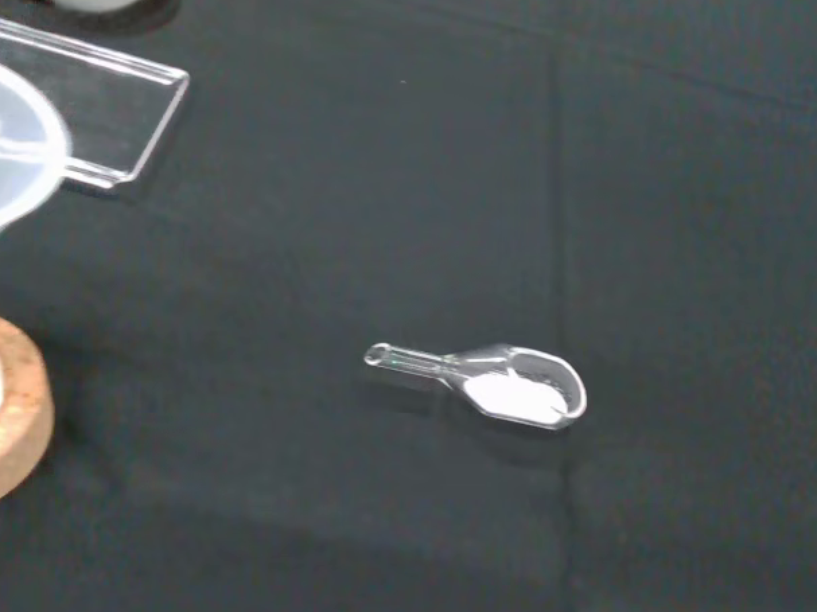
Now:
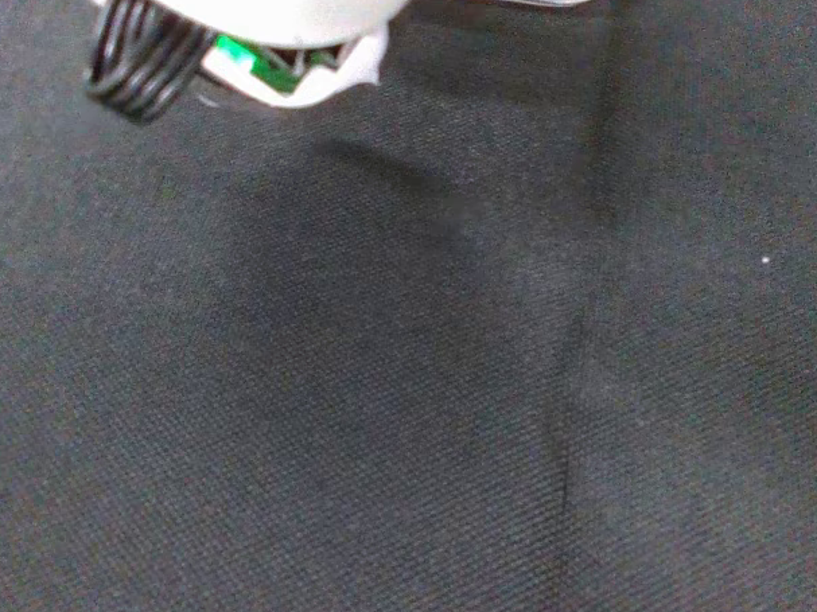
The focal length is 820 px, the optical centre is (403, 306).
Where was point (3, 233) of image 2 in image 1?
[382, 526]
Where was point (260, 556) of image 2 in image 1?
out of view
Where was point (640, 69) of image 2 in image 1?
[577, 453]
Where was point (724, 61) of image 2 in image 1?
[605, 450]
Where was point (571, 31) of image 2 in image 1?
[553, 436]
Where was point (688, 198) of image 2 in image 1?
[598, 509]
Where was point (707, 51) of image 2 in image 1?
[599, 446]
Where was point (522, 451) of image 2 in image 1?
[559, 603]
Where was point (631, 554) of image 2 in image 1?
out of view
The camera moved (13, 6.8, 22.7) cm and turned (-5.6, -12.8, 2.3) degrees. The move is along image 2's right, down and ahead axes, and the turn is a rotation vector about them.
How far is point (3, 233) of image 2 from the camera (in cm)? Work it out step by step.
Match in image 1: (382, 526)
Lens distortion: small
Corrected for the turn = (382, 526) rotated by (5.6, 12.8, -2.3) degrees = (573, 442)
Shift in x = 573 − 3 = 570 px
Pixels from centre = 573 − 403 = 170 px
Depth = (focal length × move right − pixels from centre × move ahead) / shift = (820 × 13 − 170 × 22.7) / 570 = (10660 − 3859) / 570 = 6801 / 570 = 11.9 cm
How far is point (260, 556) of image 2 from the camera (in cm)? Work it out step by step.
Match in image 1: out of view, so can't triangulate
Depth by eye ≈ 9.7 cm
